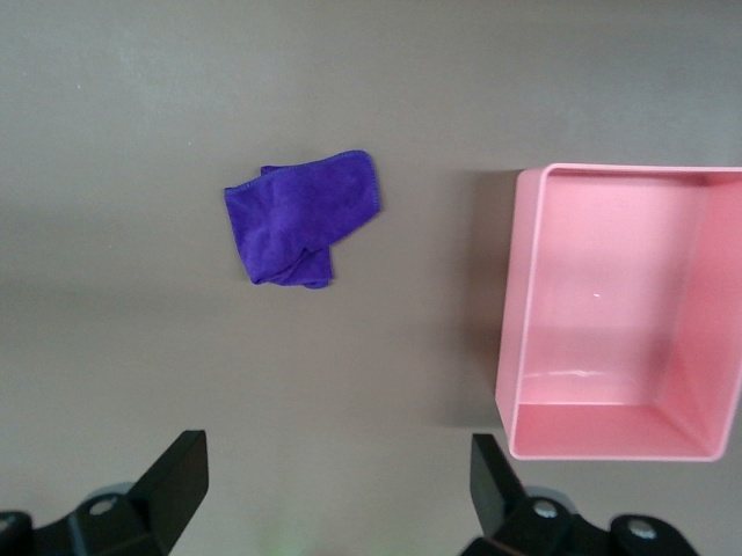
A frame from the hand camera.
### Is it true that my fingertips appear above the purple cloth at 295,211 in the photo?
no

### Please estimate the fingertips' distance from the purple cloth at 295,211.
36.8 cm

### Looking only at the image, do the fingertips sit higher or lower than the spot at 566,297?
lower

